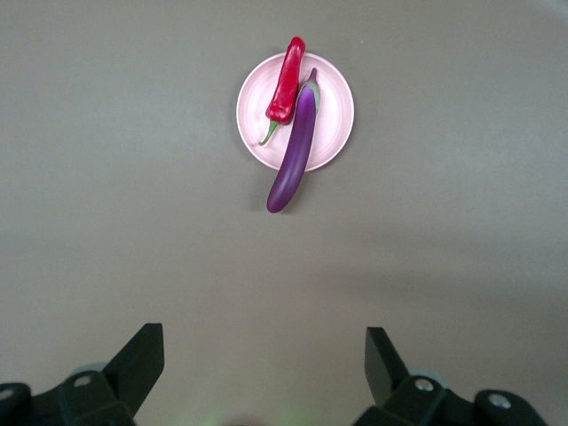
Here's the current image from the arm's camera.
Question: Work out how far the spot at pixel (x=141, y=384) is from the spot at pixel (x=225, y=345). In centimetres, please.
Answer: Around 56.4 cm.

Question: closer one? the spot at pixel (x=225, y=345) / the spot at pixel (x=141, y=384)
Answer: The spot at pixel (x=141, y=384) is nearer.

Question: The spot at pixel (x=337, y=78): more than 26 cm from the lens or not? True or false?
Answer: True

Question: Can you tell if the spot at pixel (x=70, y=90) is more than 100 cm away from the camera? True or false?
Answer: False

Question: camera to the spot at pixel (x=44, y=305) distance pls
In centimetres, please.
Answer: About 65.6 cm.

